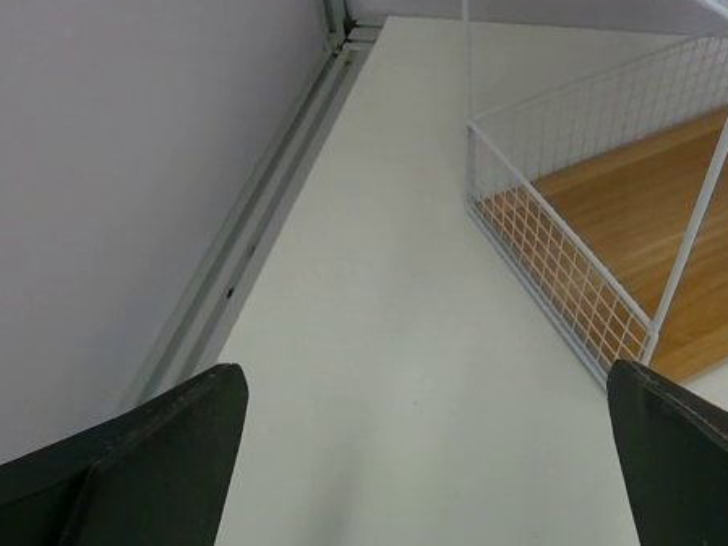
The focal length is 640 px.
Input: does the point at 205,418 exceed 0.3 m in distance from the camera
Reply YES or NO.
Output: NO.
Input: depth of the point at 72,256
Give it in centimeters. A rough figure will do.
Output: I'd estimate 39 cm.
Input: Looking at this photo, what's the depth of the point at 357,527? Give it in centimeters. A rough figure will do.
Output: Close to 34 cm.
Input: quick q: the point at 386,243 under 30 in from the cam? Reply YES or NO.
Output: YES.
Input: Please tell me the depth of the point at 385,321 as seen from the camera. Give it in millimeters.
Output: The depth is 426 mm.
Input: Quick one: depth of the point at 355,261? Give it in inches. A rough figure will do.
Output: It's about 18 in away.
